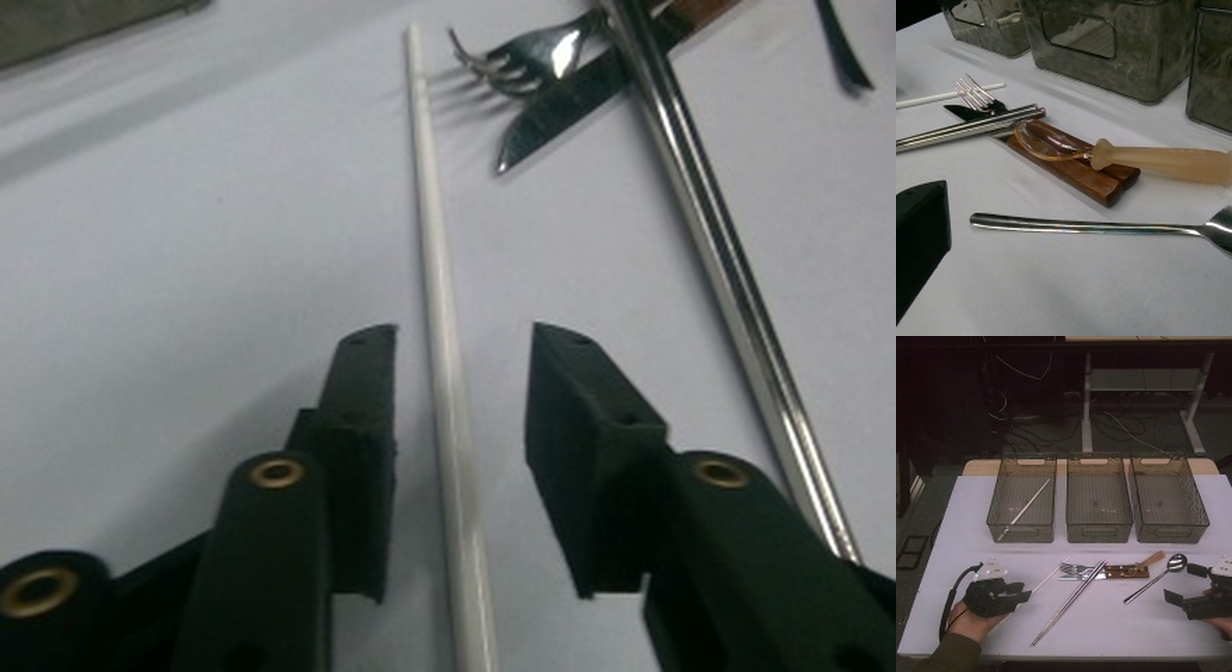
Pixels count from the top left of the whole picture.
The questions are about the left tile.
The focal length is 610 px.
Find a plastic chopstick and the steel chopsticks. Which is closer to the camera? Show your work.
Plastic chopstick: pixel (432, 295), depth ≈ 14.6 cm
Steel chopsticks: pixel (714, 237), depth ≈ 16.9 cm
Depths: 14.6 < 16.9
Closer to the camera: plastic chopstick
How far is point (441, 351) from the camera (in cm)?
13.9
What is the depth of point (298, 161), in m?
0.16
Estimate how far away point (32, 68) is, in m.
0.16
